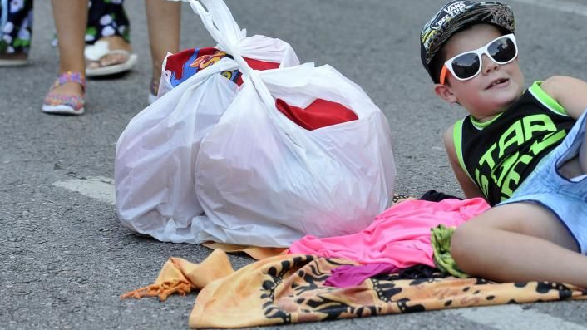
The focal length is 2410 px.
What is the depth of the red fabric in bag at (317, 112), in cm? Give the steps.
Edges: (283, 114), (357, 115)
Actual span ~ 17.6 cm
Apparent span = sqrt((357 - 283)**2 + (115 - 114)**2) = 74 px
Distance = focal length * actual span / apparent span = 2410 * 17.6 / 74 = 573.2 cm
